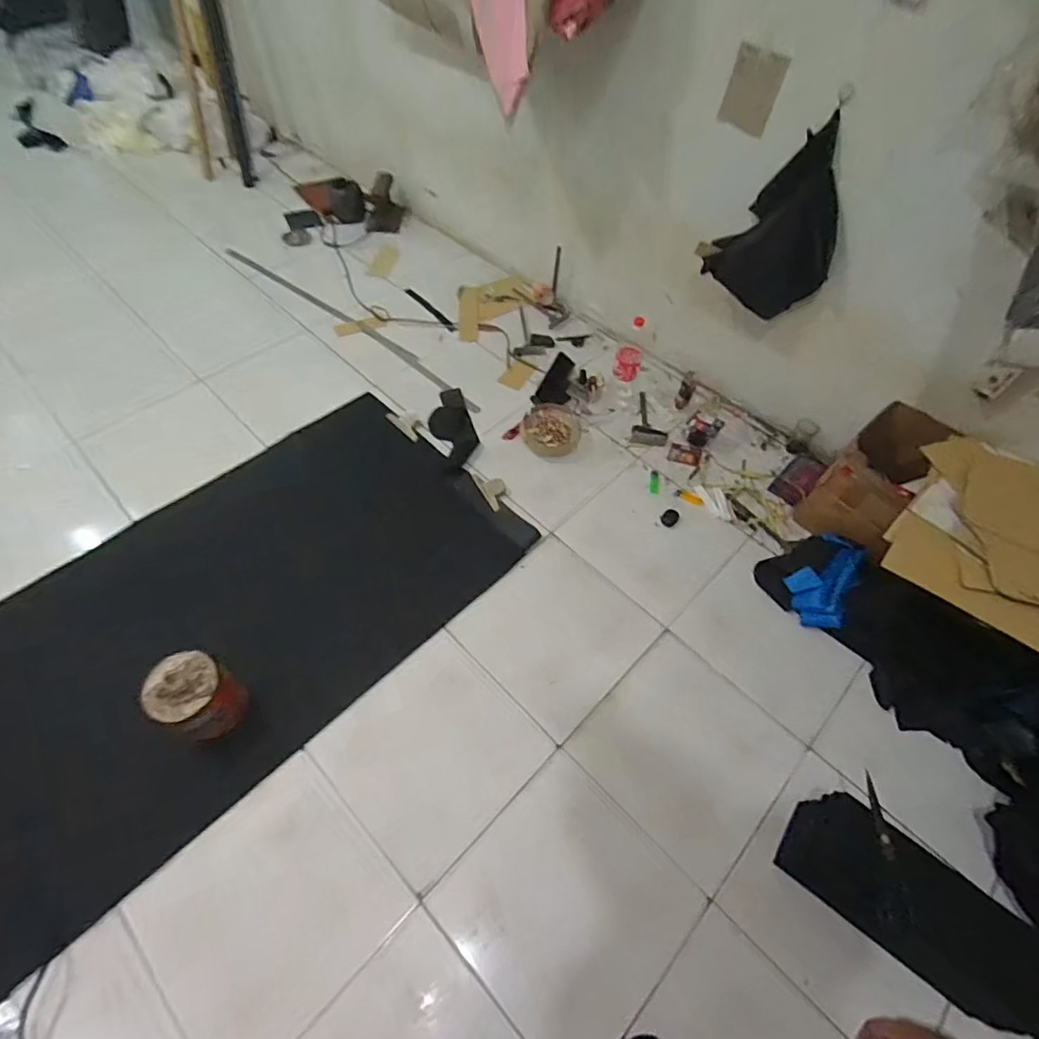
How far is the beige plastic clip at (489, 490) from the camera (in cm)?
156.2
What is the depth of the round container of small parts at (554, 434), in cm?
168.0
